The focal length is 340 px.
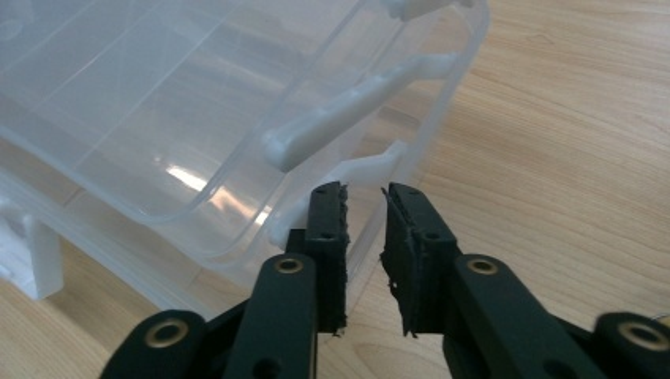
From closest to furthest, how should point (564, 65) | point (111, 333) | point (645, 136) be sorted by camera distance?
point (111, 333) → point (645, 136) → point (564, 65)

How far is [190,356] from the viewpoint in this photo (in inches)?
2.03

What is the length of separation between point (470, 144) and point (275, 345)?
22.0 cm

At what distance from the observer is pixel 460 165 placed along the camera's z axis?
0.758 feet

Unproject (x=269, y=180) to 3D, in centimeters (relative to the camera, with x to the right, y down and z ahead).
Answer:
(-4.2, -0.5, 22.2)

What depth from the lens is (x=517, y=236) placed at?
0.204m

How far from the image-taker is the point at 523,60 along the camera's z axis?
0.894 ft

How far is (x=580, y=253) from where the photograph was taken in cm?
19.6

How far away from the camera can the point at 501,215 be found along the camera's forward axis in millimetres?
211

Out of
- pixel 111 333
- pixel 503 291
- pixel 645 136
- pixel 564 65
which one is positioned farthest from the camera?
pixel 564 65

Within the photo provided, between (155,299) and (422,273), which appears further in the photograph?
(155,299)

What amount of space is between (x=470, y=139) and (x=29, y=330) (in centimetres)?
30.1

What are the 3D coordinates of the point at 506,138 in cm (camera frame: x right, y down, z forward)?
(12.0, -3.6, 23.8)

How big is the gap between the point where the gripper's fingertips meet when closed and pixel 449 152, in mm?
146

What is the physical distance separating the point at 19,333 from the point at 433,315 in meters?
0.246

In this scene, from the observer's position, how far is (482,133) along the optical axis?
9.52 inches

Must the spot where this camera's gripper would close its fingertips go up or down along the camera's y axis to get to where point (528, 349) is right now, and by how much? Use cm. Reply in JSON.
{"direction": "down", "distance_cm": 1.6}

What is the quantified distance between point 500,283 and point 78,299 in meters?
0.240

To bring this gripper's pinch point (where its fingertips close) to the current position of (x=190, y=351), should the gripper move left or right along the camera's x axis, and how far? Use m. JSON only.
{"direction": "left", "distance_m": 0.031}

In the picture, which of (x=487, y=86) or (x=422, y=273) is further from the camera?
(x=487, y=86)

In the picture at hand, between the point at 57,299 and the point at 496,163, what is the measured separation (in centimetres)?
29.1

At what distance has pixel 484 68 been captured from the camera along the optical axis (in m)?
0.272

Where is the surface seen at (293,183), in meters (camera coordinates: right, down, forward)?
(-0.026, -0.003, 0.216)

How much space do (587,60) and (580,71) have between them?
0.014m

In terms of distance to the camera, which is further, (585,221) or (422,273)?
(585,221)

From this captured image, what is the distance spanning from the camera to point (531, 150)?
23.2 centimetres

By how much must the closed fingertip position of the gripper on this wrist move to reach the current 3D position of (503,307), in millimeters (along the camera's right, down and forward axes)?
(19, 13, -55)
